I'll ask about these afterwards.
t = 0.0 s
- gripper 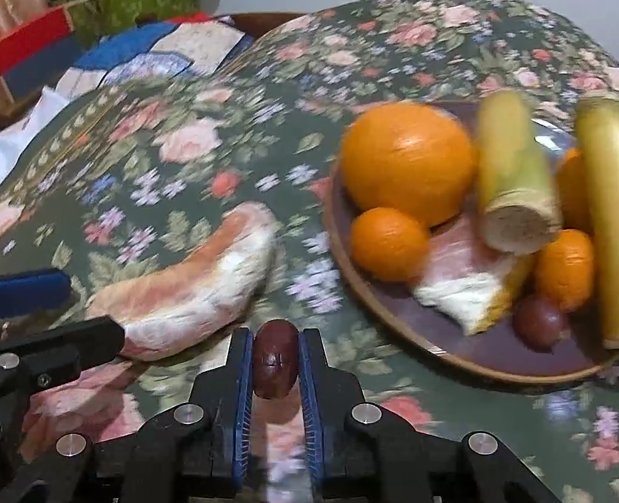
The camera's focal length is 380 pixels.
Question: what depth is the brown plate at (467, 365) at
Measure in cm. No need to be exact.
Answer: 13 cm.

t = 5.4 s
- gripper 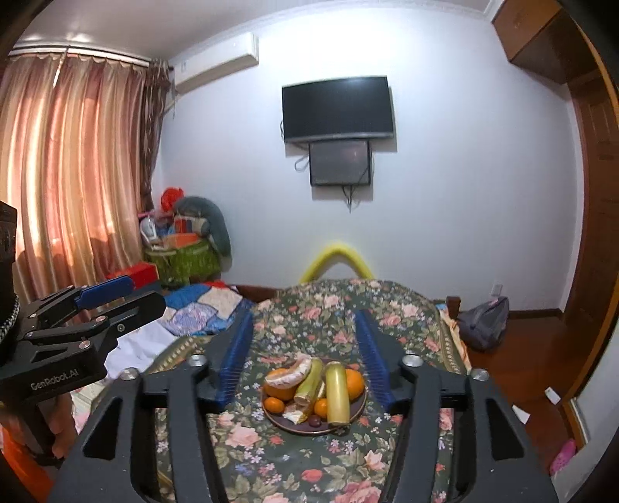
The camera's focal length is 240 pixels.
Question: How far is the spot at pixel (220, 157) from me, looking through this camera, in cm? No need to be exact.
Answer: 172 cm.

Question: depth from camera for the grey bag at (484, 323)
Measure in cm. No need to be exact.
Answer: 108 cm.

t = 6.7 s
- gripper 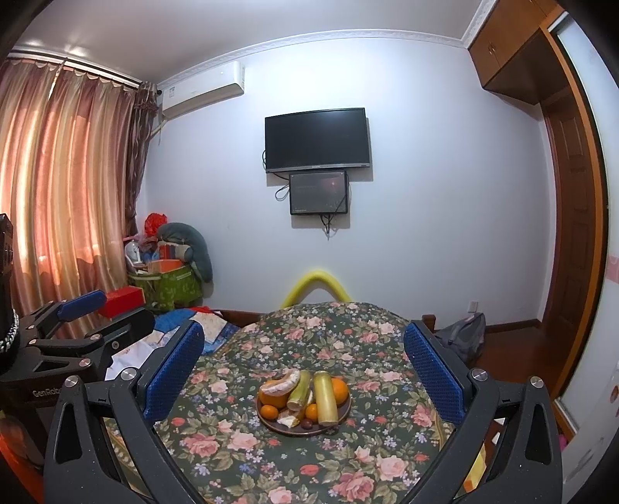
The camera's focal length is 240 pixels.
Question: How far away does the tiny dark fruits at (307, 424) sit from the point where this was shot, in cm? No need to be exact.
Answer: 36 cm.

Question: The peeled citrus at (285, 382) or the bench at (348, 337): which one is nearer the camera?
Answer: The peeled citrus.

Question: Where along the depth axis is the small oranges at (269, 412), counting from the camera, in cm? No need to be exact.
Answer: 38 cm.

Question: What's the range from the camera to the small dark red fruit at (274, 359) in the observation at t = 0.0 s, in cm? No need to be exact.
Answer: 11 cm.

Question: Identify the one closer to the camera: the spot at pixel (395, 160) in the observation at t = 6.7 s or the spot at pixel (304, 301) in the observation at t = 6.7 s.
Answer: The spot at pixel (395, 160) in the observation at t = 6.7 s.

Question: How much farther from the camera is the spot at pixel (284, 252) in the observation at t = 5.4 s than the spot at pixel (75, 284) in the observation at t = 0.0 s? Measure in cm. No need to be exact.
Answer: 161 cm.

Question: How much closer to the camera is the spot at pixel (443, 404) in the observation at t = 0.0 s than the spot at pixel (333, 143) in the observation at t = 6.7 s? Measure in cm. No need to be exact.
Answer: 133 cm.

